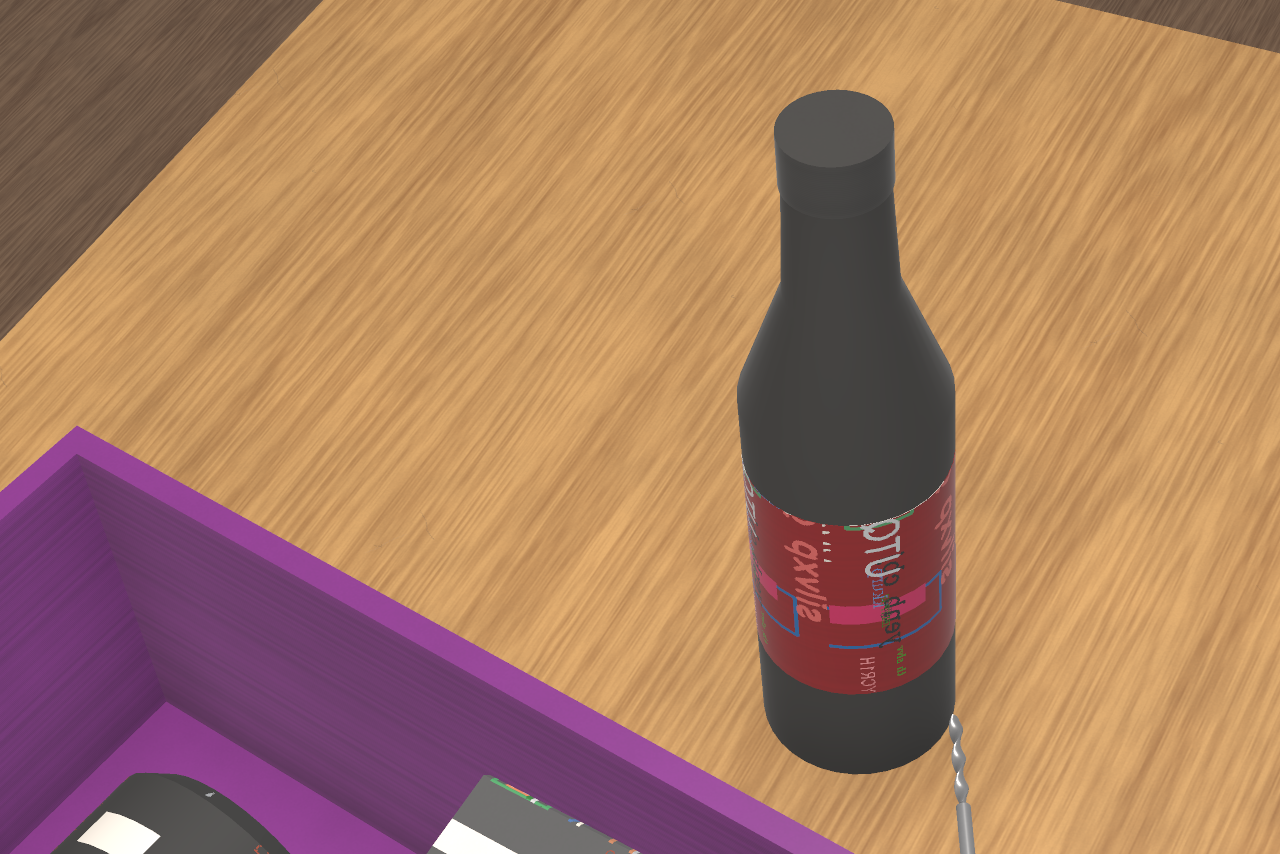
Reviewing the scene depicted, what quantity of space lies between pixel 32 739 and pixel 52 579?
0.055 m

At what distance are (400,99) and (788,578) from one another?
0.377 metres

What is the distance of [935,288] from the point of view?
93.1cm

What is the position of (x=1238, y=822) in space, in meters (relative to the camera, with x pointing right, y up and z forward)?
(0.177, -0.117, 0.763)

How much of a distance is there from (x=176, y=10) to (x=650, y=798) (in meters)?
2.062

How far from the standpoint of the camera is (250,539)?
0.713 m

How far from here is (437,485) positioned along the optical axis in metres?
0.886

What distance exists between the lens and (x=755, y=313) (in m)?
0.931

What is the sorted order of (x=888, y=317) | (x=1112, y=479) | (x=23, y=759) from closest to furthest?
(x=888, y=317) < (x=23, y=759) < (x=1112, y=479)

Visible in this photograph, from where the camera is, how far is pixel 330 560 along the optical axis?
86.6 centimetres

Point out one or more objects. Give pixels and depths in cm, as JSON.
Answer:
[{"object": "bottle", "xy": [849, 460], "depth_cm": 68.6}]

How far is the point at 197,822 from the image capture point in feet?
2.104

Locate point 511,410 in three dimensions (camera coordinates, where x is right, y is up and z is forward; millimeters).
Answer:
(-45, 6, 908)

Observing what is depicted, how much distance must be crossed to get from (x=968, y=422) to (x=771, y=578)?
17.0 centimetres

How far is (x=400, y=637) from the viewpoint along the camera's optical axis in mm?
686

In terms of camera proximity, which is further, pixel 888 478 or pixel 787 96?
pixel 787 96

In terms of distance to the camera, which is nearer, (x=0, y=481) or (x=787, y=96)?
(x=0, y=481)

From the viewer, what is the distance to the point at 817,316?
66.8cm
